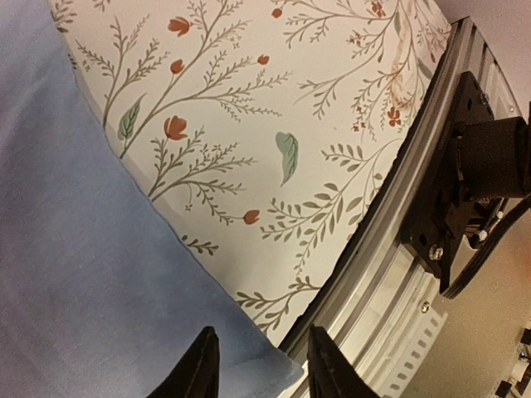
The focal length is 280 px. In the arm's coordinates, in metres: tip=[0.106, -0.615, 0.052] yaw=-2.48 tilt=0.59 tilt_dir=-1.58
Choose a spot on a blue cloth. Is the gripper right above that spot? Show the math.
Blue cloth: pixel (105, 298)
Spot straight below the gripper: (229, 299)
Offset right in the image ≈ -0.062 m
Offset up in the image ≈ 0.004 m
Image right, in the arm's axes = (cos(yaw), sin(yaw)) = (cos(-2.48), sin(-2.48)) = (-0.789, -0.614)
Image up, in the arm's axes = (-sin(yaw), cos(yaw)) = (0.614, -0.789)
Move = offset right * image right + offset up * image up = -0.062 * (-0.789, -0.614) + 0.004 * (0.614, -0.789) = (0.051, 0.035) m
New position = tip + move = (0.106, -0.615) + (0.051, 0.035) = (0.157, -0.580) m
Length of the move = sqrt(0.051^2 + 0.035^2) = 0.062 m
Lined up (within 0.02 m)? 0.062 >= 0.02, so no
